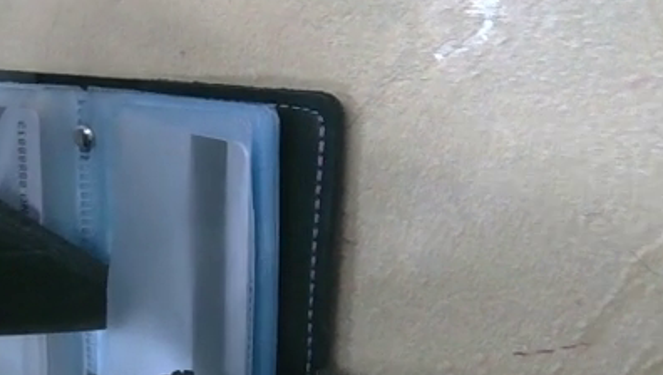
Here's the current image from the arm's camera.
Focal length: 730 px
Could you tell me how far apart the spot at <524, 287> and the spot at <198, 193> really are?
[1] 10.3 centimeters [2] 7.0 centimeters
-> 2
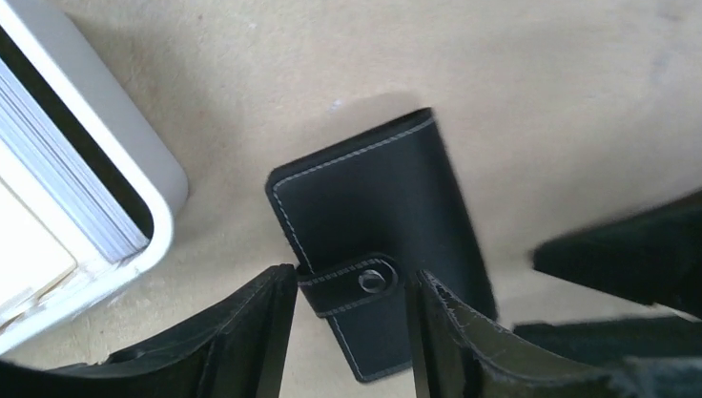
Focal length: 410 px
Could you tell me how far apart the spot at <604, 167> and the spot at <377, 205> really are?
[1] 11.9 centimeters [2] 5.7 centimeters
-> 1
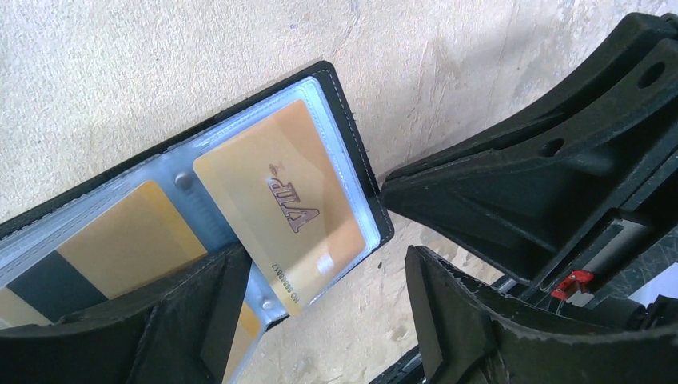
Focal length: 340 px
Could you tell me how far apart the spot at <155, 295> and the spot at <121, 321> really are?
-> 2.1 centimeters.
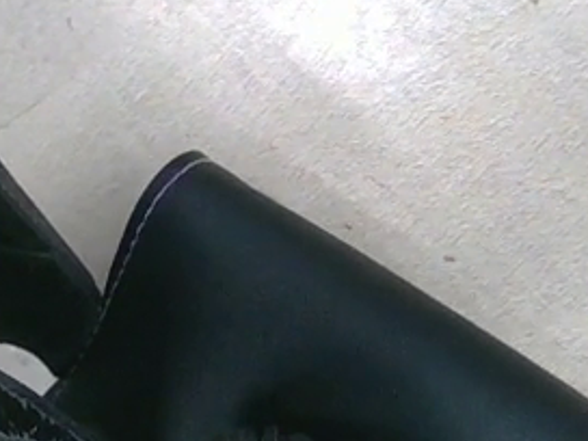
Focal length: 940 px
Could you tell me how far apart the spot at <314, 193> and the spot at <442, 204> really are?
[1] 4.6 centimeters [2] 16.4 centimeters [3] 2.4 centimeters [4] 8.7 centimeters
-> 3
